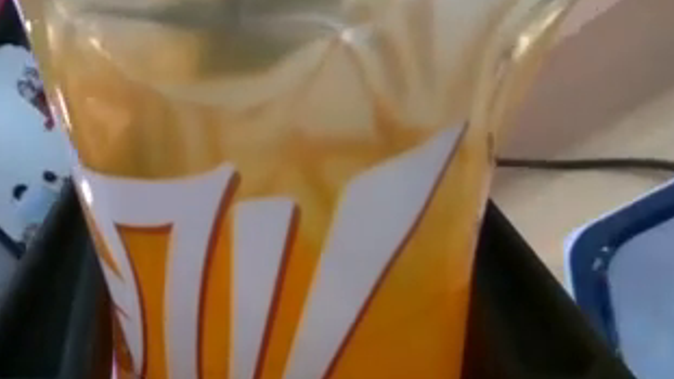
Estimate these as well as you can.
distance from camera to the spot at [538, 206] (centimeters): 43.6
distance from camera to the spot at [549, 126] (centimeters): 49.1
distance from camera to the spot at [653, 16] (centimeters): 48.0
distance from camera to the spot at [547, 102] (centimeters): 50.9
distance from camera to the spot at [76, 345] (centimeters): 7.8
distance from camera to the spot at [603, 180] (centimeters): 40.8
